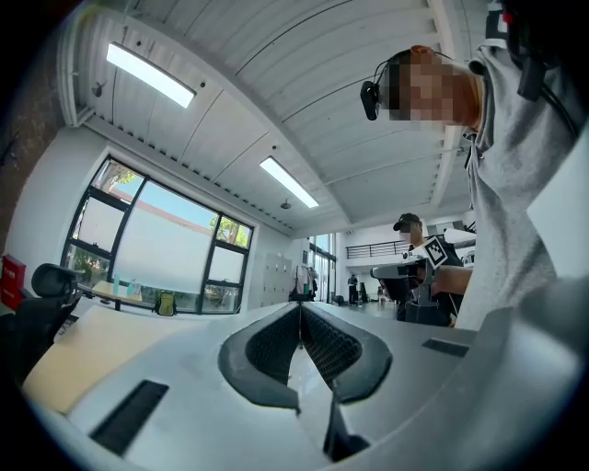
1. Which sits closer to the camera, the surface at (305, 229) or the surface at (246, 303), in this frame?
the surface at (246, 303)
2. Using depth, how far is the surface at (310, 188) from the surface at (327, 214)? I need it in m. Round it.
1.1 metres
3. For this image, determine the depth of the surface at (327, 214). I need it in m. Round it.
3.4 metres
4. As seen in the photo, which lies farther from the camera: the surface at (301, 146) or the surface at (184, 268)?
the surface at (184, 268)
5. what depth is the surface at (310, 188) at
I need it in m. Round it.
2.5 metres
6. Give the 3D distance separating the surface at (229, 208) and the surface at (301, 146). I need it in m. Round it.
2.0 metres
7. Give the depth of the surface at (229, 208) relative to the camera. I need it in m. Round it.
2.9 metres
